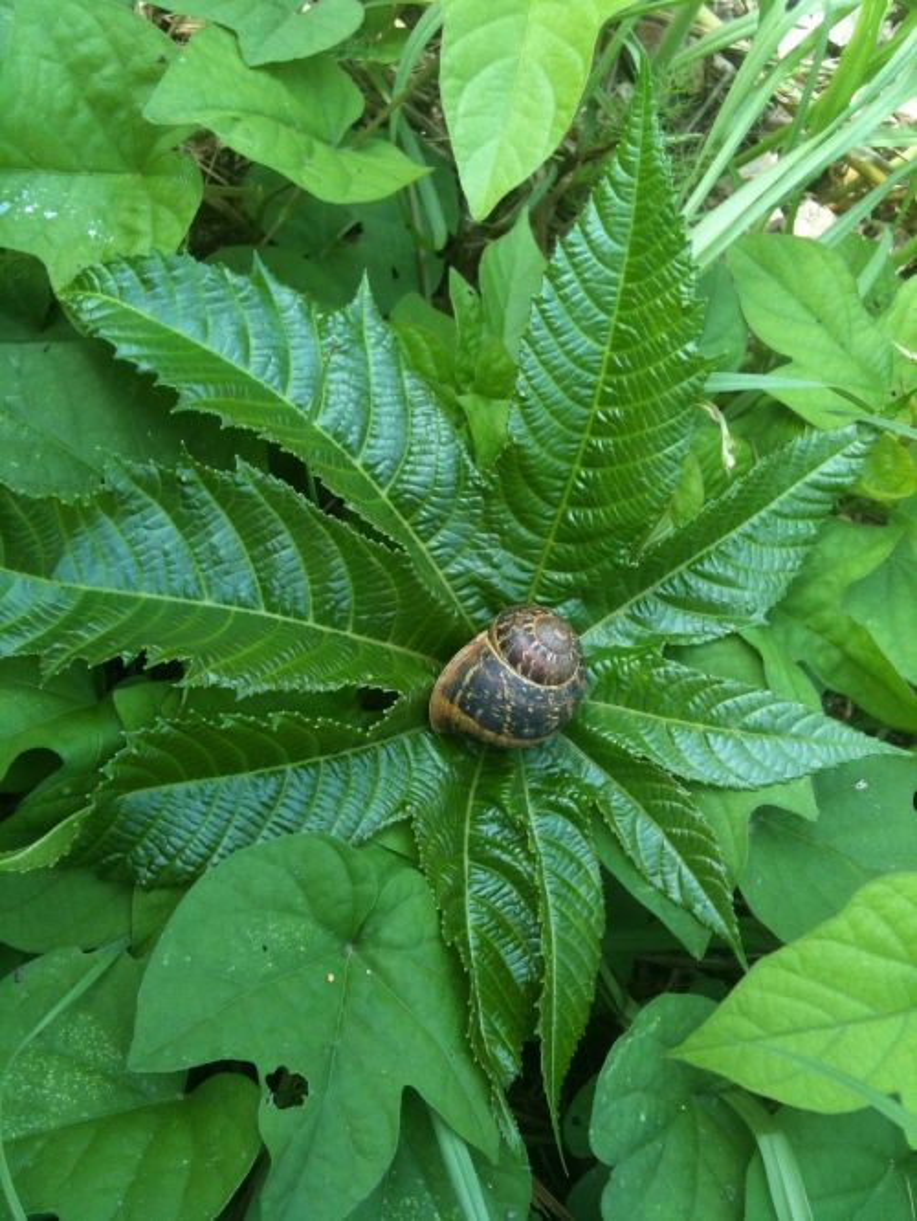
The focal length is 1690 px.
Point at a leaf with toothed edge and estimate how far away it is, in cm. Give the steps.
Location: (600, 385)
Opposite edges: (556, 605), (644, 72)
Span in pixels = sqrt((644 - 556)^2 + (605 - 72)^2) = 540 px
Real span: about 10.5 cm
Distance = focal length * real span / span in pixels = 1690 * 10.5 / 540 = 32.9 cm
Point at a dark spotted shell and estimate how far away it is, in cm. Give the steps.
Location: (512, 681)
Opposite edges: (437, 730), (576, 637)
Span in pixels = sqrt((576 - 437)^2 + (730 - 637)^2) = 167 px
Real span: about 3.2 cm
Distance = focal length * real span / span in pixels = 1690 * 3.2 / 167 = 32.4 cm
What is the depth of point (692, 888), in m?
0.327
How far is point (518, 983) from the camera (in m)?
0.317
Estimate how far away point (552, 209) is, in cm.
41.8
